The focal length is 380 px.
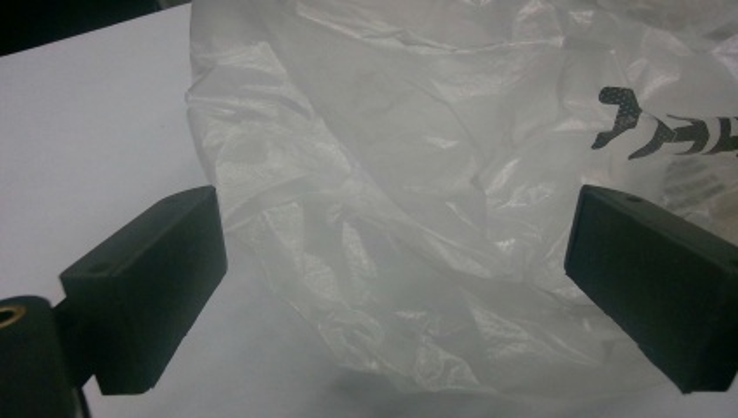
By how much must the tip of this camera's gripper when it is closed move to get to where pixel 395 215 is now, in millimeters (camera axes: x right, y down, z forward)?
(-1, 0, 15)

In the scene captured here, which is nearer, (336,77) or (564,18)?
(564,18)

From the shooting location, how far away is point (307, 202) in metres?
0.128

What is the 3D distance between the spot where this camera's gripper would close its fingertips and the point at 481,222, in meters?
0.026

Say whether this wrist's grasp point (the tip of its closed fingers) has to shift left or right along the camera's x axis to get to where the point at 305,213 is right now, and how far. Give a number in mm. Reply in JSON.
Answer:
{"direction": "left", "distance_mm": 31}

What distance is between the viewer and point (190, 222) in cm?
8.1

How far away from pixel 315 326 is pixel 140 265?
0.051 m

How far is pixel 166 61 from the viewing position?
28.2cm

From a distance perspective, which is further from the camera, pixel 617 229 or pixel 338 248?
pixel 338 248

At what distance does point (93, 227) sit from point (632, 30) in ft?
0.750

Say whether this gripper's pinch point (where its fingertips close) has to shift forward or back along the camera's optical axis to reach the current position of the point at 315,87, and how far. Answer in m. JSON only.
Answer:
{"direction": "forward", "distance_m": 0.024}

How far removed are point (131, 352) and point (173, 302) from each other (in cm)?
1.3

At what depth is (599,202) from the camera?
0.078m

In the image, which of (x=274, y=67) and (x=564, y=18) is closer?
(x=564, y=18)

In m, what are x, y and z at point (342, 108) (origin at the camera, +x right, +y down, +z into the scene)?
(-0.009, -0.035, 0.130)

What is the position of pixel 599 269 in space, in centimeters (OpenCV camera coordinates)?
(4.8, 1.3, 7.9)

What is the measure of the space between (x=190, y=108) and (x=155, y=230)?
0.099 metres

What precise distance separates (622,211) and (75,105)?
0.308m

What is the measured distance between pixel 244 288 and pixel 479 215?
0.307ft

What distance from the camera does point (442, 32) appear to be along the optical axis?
0.098 m

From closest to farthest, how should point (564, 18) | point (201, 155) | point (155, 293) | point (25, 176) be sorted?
point (155, 293)
point (564, 18)
point (201, 155)
point (25, 176)

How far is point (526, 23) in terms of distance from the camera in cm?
9.7

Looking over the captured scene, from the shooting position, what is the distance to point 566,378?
0.110 metres

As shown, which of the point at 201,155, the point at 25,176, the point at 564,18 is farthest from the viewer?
the point at 25,176

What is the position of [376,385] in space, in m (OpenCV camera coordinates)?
(0.002, 0.057, 0.121)

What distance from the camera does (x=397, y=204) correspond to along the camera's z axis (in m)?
0.130

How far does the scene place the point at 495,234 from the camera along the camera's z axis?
11.6 centimetres
